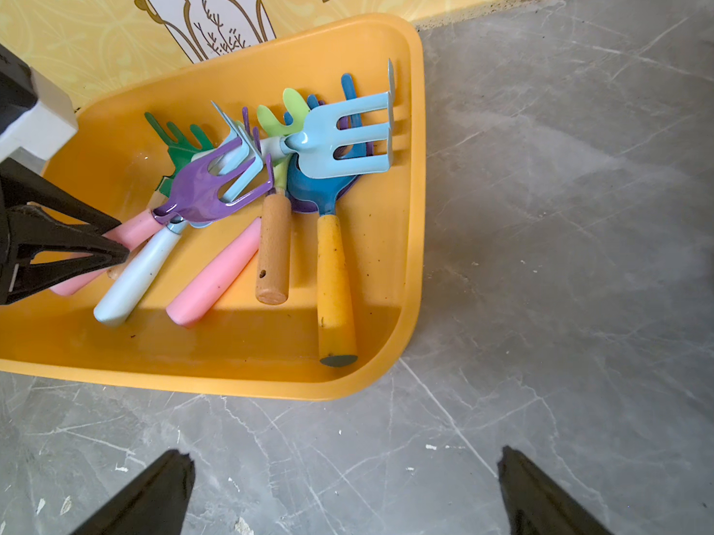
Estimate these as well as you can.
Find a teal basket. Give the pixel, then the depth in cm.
This photo doesn't show any teal basket.
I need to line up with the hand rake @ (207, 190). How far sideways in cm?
Left by 10.0 cm.
